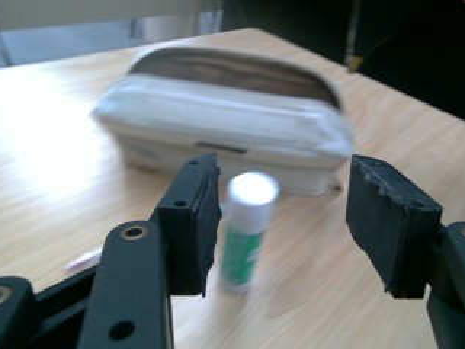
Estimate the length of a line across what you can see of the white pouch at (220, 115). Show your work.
True size ≈ 19.0 cm
Edges: (103, 96), (352, 137)
Size in the image = √((352 - 103)² + (137 - 96)²) = 252 px
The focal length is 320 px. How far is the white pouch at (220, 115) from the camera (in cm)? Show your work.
Depth = focal length × true size / size in the image = 320 × 19.0 / 252 = 24.1 cm
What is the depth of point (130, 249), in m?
0.061
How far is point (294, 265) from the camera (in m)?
0.253
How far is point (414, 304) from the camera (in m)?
0.242
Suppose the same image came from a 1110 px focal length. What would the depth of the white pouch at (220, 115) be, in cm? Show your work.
Depth = focal length × true size / size in the image = 1110 × 19.0 / 252 = 83.7 cm
